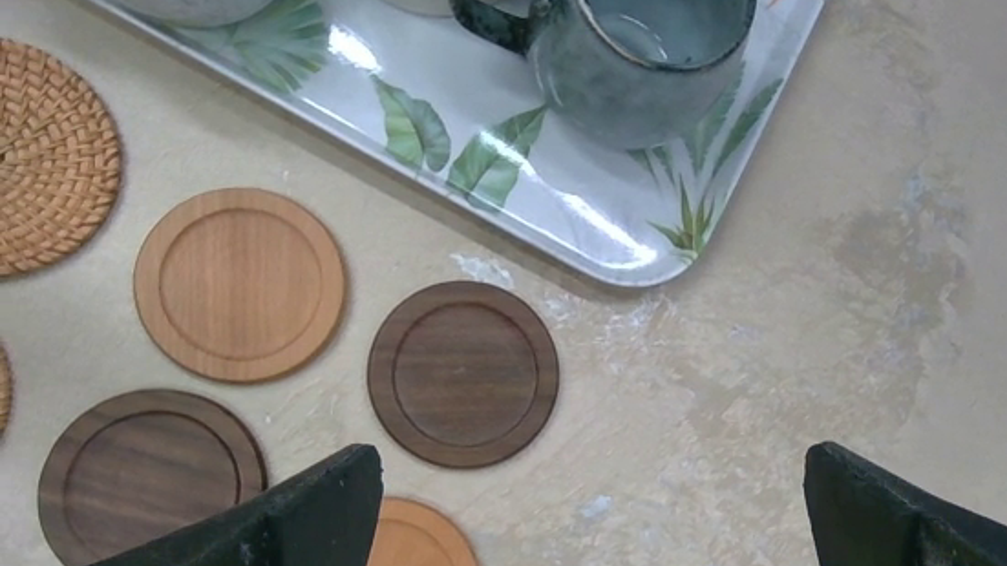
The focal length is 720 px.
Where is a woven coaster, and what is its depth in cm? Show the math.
Pixel: (59, 137)
Edge pixels: (60, 61), (60, 258)
Apparent span = 258 - 61 = 197 px
Physical span ~ 9.0 cm
Distance = focal length * physical span / apparent span = 720 * 9.0 / 197 = 32.9 cm
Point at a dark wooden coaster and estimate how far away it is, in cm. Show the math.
Pixel: (465, 371)
Edge pixels: (368, 374), (558, 374)
Apparent span = 558 - 368 = 190 px
Physical span ~ 9.0 cm
Distance = focal length * physical span / apparent span = 720 * 9.0 / 190 = 34.1 cm
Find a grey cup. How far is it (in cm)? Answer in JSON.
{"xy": [607, 0], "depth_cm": 35.3}
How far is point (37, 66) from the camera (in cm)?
31.4
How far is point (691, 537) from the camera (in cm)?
36.5
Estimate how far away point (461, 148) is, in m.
0.351
